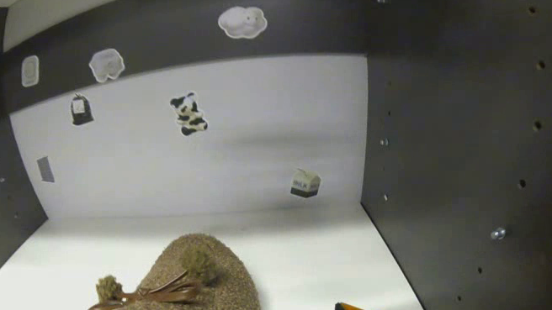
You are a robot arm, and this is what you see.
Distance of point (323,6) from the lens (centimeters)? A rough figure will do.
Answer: 26cm
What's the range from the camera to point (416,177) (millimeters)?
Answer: 203mm
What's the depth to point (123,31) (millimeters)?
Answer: 243mm
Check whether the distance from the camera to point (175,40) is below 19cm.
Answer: no
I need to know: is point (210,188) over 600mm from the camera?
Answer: no
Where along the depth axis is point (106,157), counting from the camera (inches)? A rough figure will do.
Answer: 12in
